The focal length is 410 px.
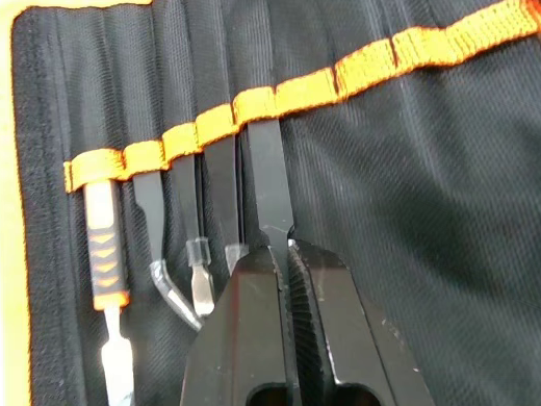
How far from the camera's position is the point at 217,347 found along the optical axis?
62 millimetres

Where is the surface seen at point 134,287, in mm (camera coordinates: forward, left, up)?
(117, 40, -25)

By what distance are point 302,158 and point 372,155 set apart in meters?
0.019

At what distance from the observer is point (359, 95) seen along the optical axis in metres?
0.109

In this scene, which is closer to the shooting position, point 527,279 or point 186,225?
point 527,279

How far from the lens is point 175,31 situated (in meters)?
0.131

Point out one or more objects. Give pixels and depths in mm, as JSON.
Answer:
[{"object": "tweezer", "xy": [266, 180], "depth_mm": 107}]

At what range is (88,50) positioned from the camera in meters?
0.140

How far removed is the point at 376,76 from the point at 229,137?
4.2 centimetres

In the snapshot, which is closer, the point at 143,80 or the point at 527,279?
the point at 527,279

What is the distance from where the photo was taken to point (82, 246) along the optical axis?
12.4 centimetres

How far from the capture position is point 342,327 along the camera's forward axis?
6.5 cm

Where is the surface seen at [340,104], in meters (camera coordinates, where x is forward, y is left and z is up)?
(0.111, -0.019, 0.026)

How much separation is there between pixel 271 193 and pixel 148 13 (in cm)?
8.3

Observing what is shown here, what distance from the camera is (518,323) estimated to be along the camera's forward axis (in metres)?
0.088

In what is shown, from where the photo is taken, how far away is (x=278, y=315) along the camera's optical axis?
6.6 cm

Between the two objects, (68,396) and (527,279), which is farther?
(68,396)

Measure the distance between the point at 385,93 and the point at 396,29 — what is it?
1.7 cm
